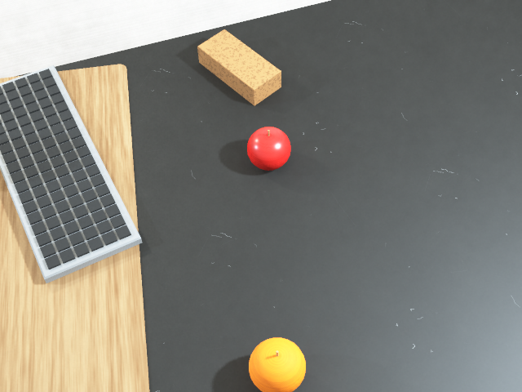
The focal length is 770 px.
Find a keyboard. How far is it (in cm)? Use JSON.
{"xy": [59, 178], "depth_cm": 104.4}
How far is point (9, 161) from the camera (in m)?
1.063
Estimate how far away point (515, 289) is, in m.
0.954
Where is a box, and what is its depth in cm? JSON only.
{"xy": [240, 67], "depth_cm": 114.0}
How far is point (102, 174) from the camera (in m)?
1.051
